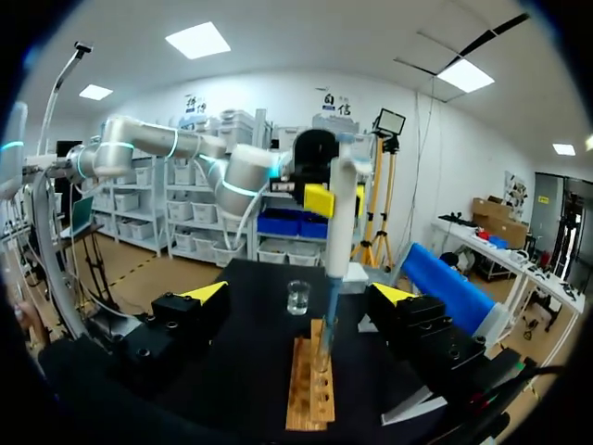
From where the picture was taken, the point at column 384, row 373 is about 0.293 meters away.
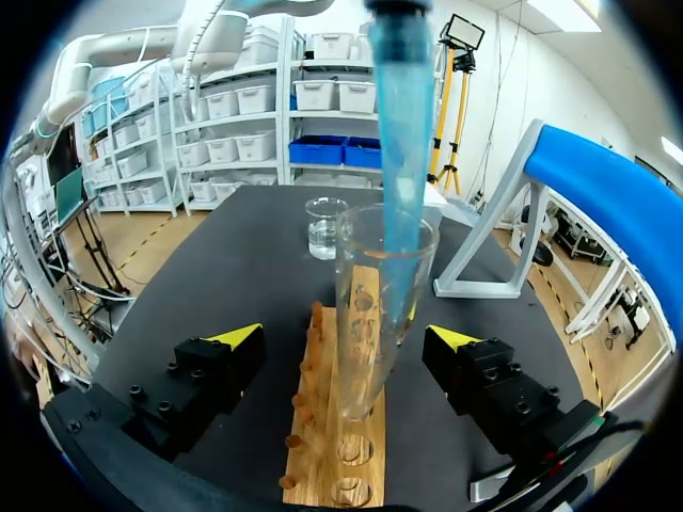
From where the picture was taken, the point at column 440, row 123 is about 1.326 meters away.
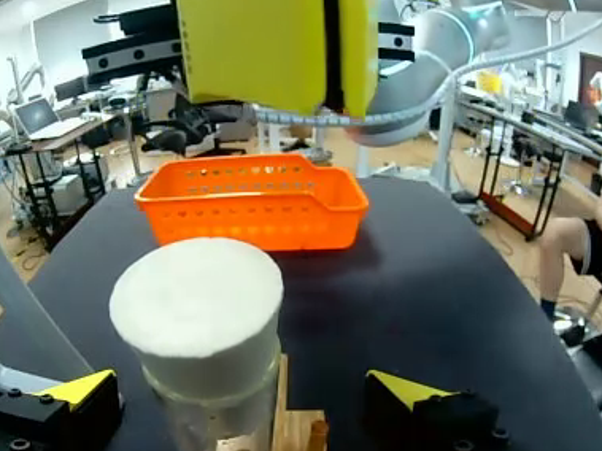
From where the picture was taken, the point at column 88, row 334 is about 0.291 meters away.
